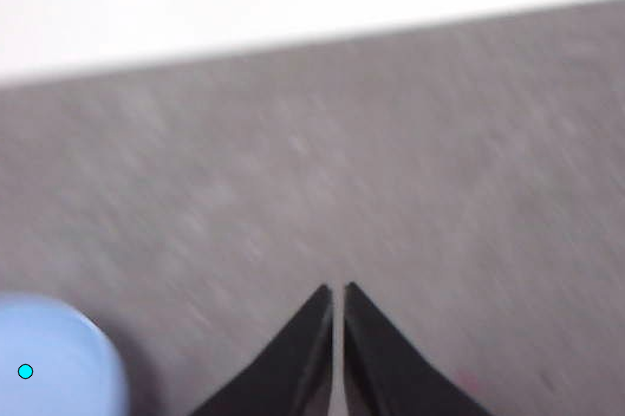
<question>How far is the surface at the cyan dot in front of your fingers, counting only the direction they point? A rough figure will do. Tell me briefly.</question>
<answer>14 cm from the fingertips.</answer>
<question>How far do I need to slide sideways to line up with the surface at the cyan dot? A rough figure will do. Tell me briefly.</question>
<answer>Probably 18 cm left.</answer>
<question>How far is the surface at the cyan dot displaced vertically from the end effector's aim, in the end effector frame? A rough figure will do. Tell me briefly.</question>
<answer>Move 14 cm down.</answer>
